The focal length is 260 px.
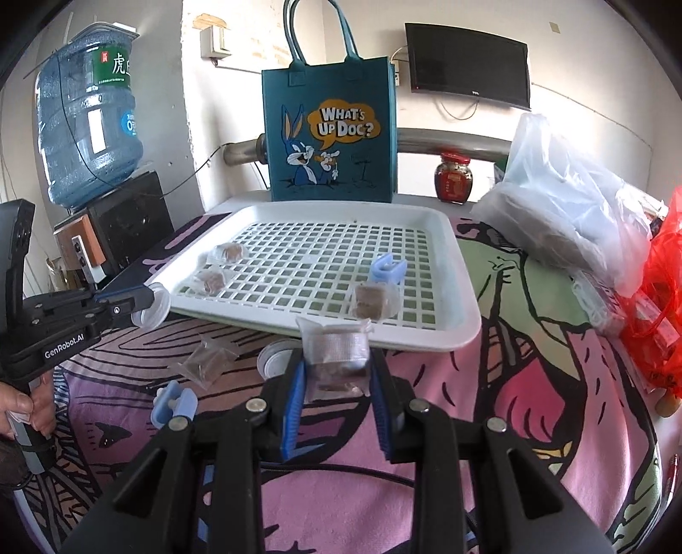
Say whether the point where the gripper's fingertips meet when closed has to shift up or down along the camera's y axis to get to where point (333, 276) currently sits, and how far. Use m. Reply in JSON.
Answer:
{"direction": "up", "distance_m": 0.047}

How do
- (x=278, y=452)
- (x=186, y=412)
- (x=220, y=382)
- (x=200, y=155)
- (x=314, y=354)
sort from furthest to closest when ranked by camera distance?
(x=200, y=155), (x=220, y=382), (x=186, y=412), (x=314, y=354), (x=278, y=452)

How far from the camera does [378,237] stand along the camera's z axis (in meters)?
0.325

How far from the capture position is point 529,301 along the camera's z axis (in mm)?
221

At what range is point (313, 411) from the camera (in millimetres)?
156

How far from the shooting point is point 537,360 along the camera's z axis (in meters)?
0.162

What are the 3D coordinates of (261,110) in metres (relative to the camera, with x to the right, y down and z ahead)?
(-0.246, -0.570, 0.674)

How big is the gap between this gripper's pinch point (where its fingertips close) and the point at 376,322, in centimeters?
7.8

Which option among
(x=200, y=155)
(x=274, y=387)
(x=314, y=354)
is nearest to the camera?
(x=274, y=387)

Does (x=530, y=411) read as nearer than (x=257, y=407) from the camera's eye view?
No

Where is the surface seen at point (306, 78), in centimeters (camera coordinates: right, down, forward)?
(-6.0, -40.2, 38.1)

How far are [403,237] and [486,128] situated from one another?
57.39 inches

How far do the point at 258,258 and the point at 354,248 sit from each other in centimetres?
11.5

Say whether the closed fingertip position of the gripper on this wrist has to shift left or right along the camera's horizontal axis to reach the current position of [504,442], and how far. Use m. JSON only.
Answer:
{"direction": "right", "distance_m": 0.046}

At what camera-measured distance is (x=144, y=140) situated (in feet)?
1.457

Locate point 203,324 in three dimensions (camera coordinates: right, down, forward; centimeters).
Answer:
(-12.8, 3.6, 22.5)

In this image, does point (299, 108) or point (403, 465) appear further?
point (299, 108)

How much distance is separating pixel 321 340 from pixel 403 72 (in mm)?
1641

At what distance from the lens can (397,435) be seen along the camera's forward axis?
0.068 metres

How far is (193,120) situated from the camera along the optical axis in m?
0.430

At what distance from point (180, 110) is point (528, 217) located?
0.689 metres

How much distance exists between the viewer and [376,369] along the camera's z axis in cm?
9.9

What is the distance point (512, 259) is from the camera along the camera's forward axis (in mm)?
282

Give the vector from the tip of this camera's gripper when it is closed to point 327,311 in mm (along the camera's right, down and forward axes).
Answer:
(-10, -17, 87)

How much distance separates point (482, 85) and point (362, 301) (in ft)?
5.198

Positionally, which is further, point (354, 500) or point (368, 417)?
point (368, 417)

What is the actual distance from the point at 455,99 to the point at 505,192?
1.294 metres
